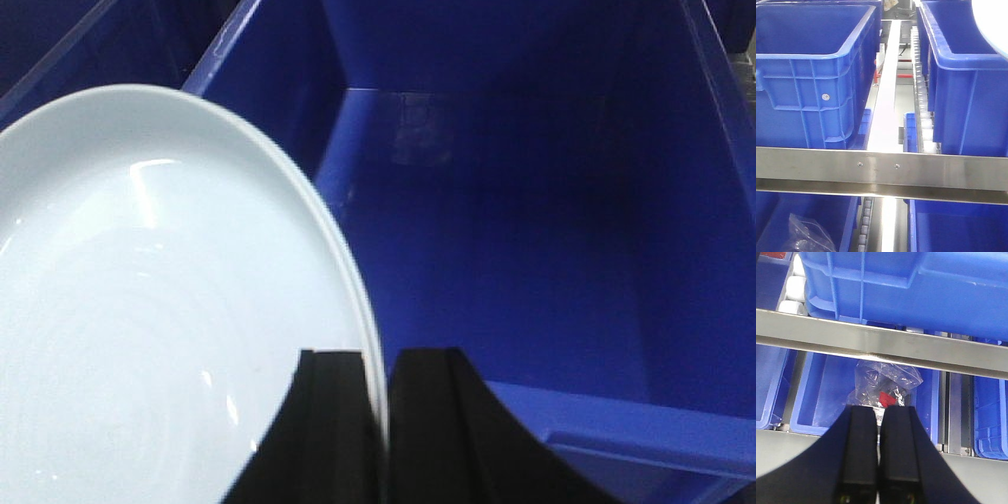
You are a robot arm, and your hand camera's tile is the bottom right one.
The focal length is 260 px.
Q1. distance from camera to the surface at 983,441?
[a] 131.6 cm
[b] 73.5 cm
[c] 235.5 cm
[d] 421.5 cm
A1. b

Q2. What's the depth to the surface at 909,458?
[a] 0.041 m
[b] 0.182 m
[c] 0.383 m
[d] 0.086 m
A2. d

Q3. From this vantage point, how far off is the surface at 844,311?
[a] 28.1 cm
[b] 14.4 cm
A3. a

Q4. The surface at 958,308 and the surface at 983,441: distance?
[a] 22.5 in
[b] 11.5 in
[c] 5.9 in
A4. a

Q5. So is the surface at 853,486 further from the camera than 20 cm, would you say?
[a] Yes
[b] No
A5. b

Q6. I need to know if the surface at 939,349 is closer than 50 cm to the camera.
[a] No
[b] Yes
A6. b

